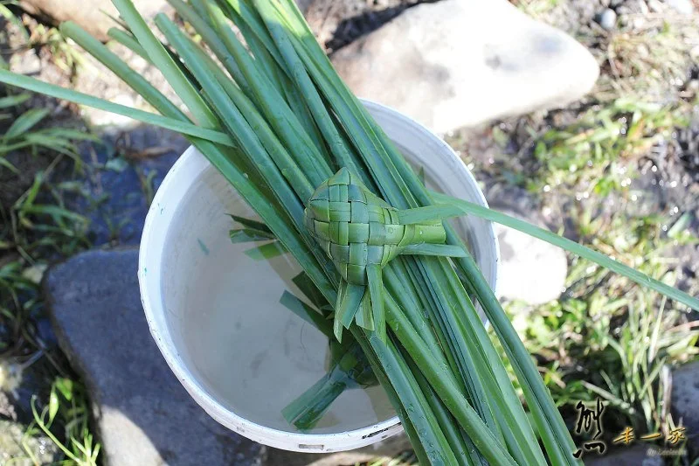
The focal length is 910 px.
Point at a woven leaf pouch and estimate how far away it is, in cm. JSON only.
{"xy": [366, 243], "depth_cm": 65.4}
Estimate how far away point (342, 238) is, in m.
0.651
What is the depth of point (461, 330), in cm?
68.8
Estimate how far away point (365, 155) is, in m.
0.724
